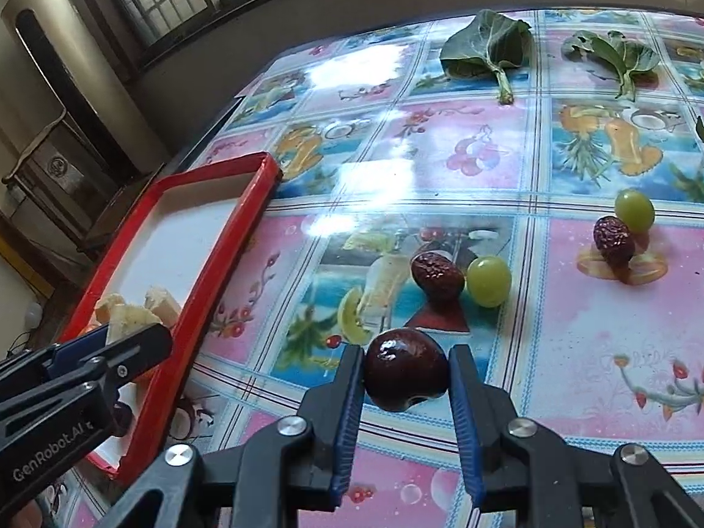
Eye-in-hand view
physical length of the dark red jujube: 0.031 m.
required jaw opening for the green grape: 0.023 m.
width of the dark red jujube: 0.022 m.
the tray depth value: 0.243 m.
